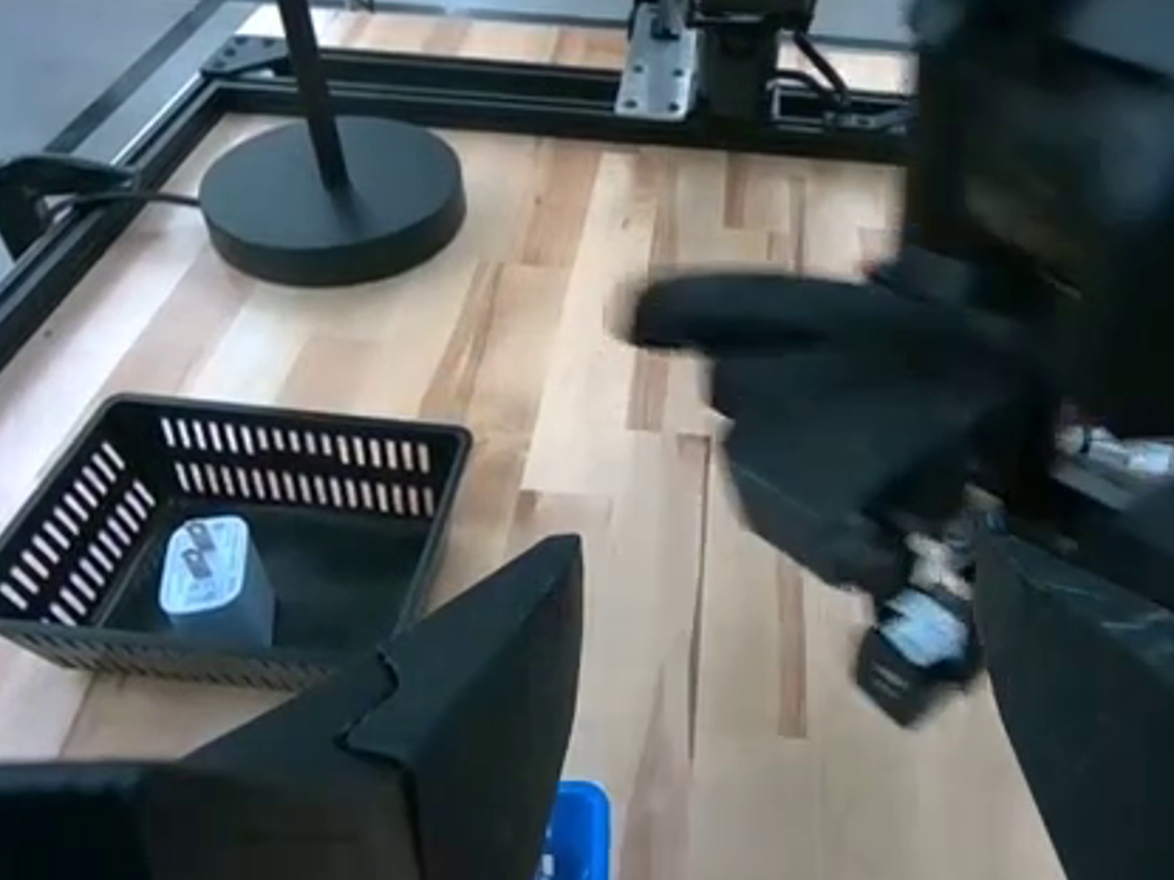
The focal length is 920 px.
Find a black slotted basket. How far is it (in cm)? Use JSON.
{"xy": [338, 482], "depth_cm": 39.7}
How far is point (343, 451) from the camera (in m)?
0.385
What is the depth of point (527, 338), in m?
0.506
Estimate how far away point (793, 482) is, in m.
0.216
